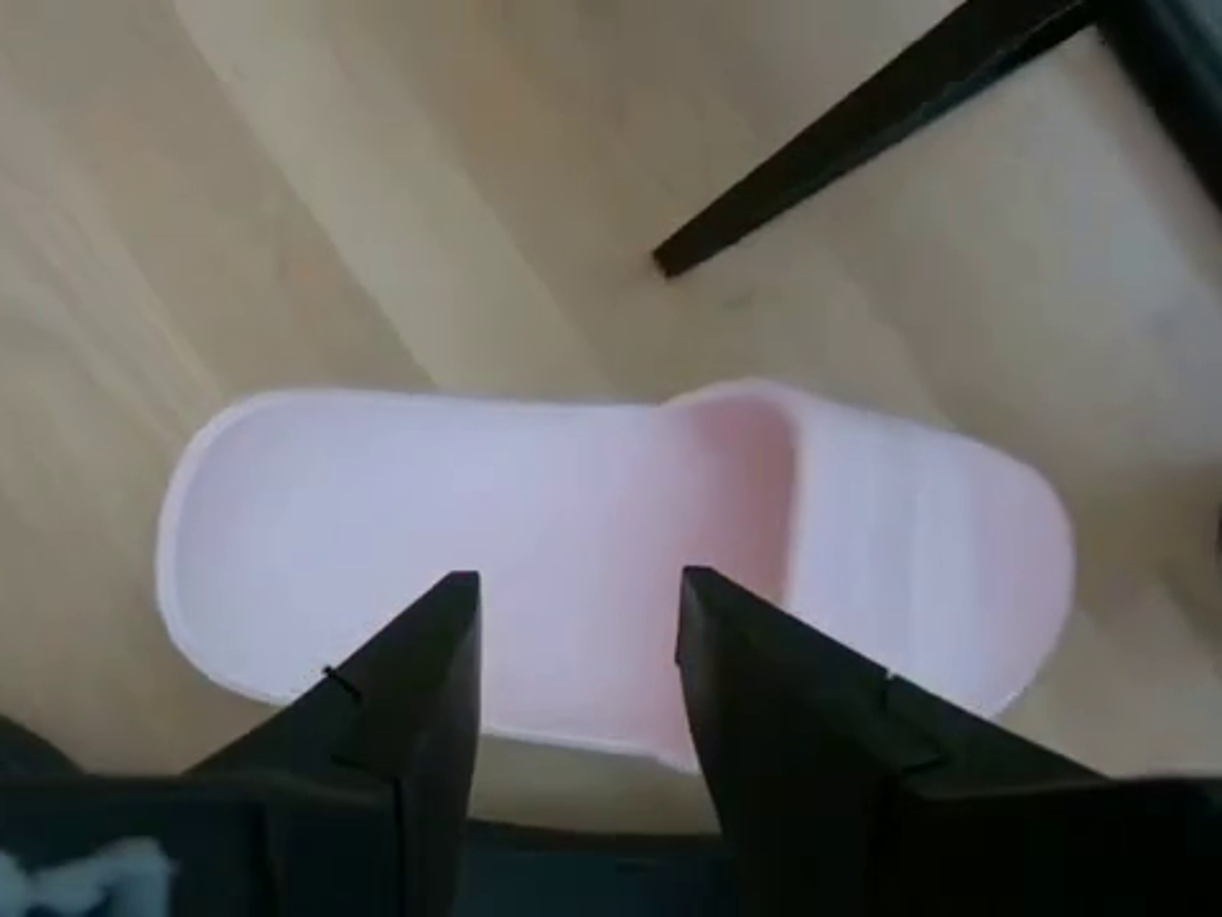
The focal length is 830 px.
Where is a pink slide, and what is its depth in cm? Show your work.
Position in the image: (622, 599)
Edge pixels: (611, 406), (619, 753)
Size in pixels = √((619 − 611)² + (753 − 406)²) = 347 px
Actual size ≈ 9.8 cm
Depth = focal length × actual size ÷ size in pixels = 830 × 9.8 ÷ 347 = 23.4 cm
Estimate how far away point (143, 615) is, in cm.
21.7
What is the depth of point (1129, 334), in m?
0.31
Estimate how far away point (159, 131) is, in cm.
23.5
